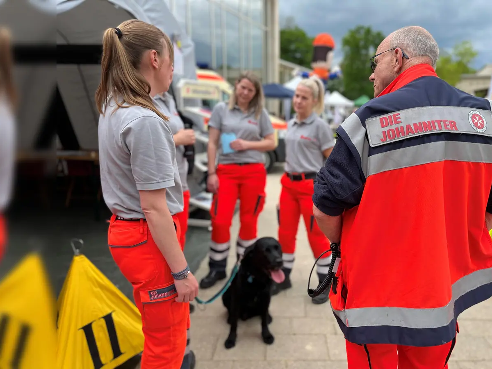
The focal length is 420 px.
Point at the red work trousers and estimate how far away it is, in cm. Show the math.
Pixel: (151, 293)
Opposite edges: (127, 220), (176, 367)
Size in pixels = sqrt((176 - 127)^2 + (367 - 220)^2) = 155 px
True size: about 49.3 cm
Distance = focal length * true size / size in pixels = 420 * 49.3 / 155 = 133.6 cm
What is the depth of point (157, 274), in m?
1.347
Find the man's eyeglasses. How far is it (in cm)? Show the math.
Pixel: (374, 56)
Opposite edges: (371, 62), (404, 51)
Size in pixels = sqrt((404 - 371)^2 + (62 - 51)^2) = 35 px
True size: about 11.6 cm
Distance = focal length * true size / size in pixels = 420 * 11.6 / 35 = 139.2 cm
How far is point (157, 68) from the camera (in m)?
1.354
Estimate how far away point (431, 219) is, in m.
1.204
